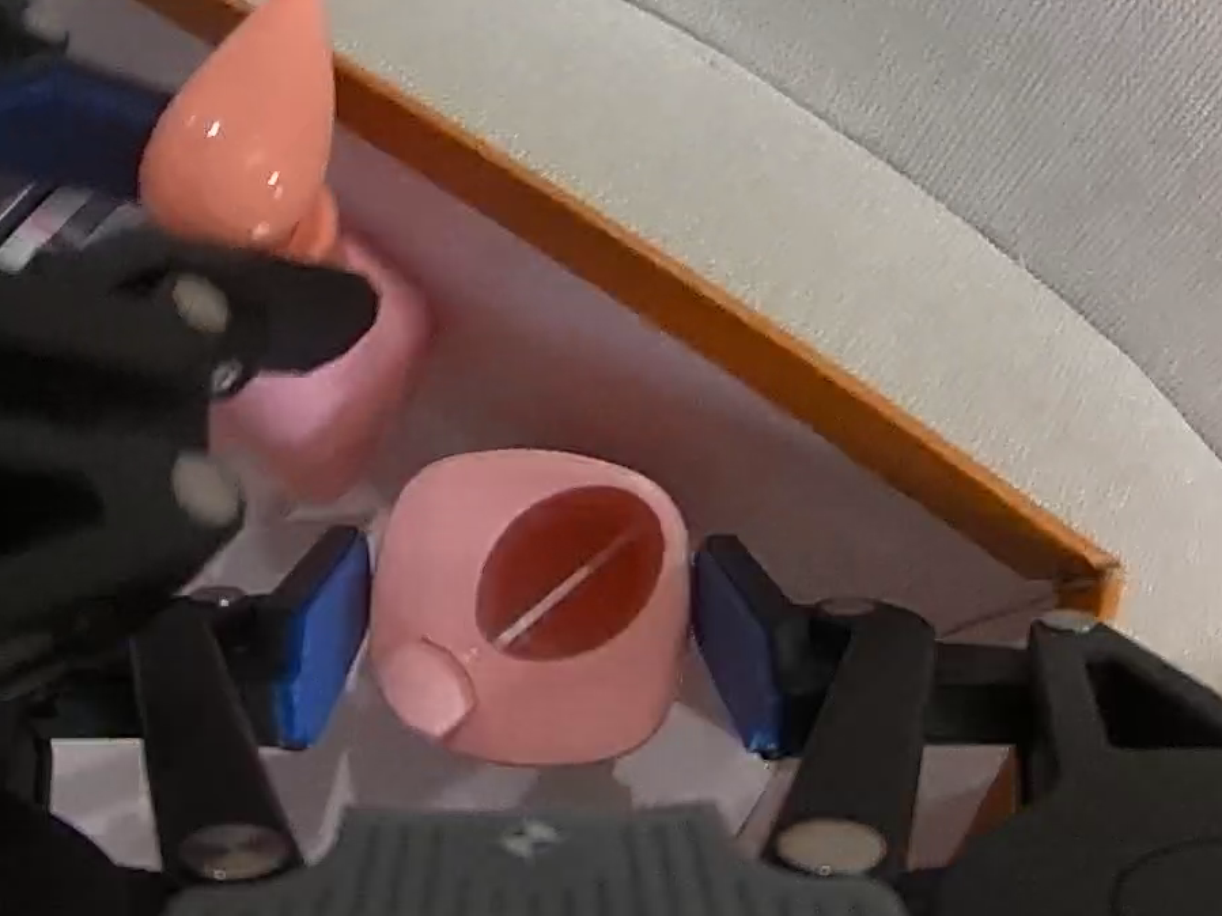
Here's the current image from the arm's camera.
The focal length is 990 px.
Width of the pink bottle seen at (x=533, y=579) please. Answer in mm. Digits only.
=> 42
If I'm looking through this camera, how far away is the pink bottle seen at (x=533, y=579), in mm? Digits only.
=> 130
